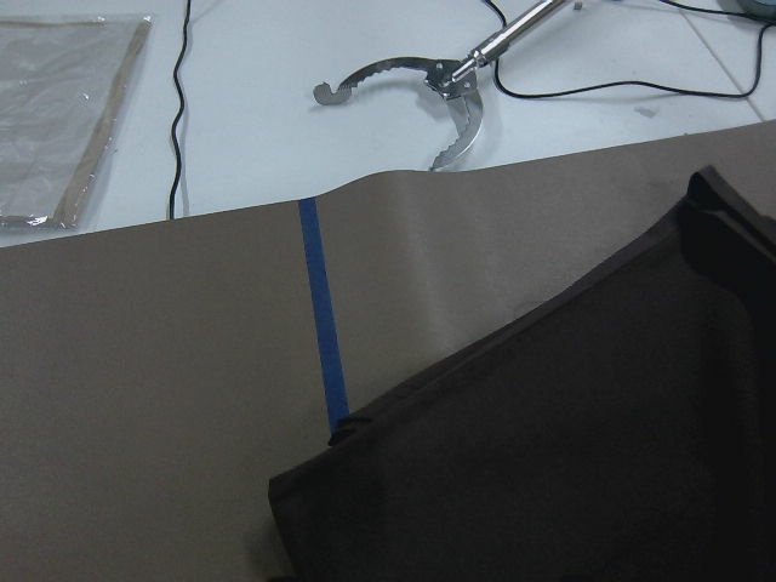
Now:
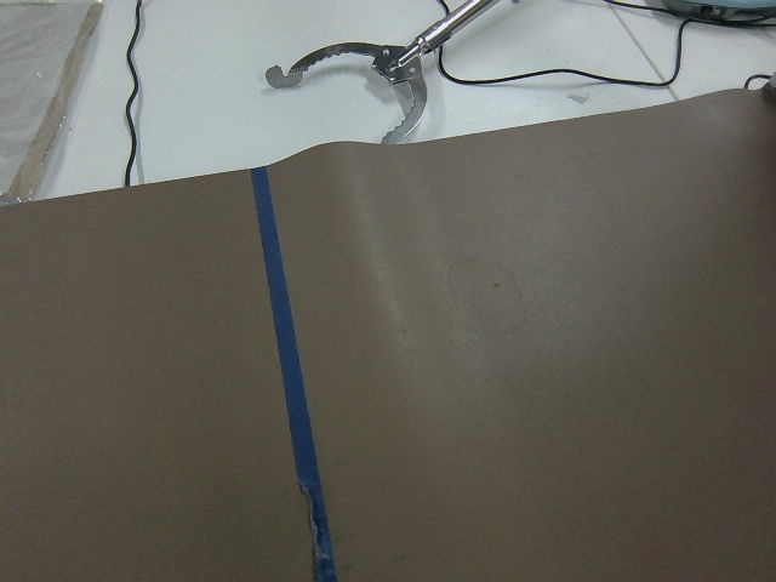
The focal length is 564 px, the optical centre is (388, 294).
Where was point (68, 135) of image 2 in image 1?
[114, 157]
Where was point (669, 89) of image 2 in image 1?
[749, 100]
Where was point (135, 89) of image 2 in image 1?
[181, 108]
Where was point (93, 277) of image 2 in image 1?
[131, 318]
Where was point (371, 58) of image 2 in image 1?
[424, 73]
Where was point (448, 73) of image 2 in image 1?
[504, 87]
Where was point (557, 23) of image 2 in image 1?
[622, 31]
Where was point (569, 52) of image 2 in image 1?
[636, 62]
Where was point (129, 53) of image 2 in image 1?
[175, 72]
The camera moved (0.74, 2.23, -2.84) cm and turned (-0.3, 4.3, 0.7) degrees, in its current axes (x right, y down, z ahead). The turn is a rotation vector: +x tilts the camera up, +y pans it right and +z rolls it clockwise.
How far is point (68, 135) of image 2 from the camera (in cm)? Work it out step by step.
Same point in image 1: (114, 157)
Lens distortion: small
Without the rotation = (114, 157) rotated by (0.3, -4.3, -0.7) degrees = (57, 152)
Shift in y = 152 - 135 = 17 px
Pixels from centre = 152 - 294 = -142 px
Depth = (focal length · move down - pixels from centre · move ahead) / shift = (564 · 2.23 - (-142) · (-2.84)) / 17 = (1257.72 - 403.28) / 17 = 854.44 / 17 = 50.3 cm
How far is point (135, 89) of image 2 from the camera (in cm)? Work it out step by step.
Same point in image 1: (181, 108)
Lens distortion: small
Without the rotation = (181, 108) rotated by (0.3, -4.3, -0.7) degrees = (129, 102)
Shift in y = 102 - 89 = 13 px
Pixels from centre = 102 - 294 = -192 px
Depth = (focal length · move down - pixels from centre · move ahead) / shift = (564 · 2.23 - (-192) · (-2.84)) / 13 = (1257.72 - 545.28) / 13 = 712.44 / 13 = 54.8 cm
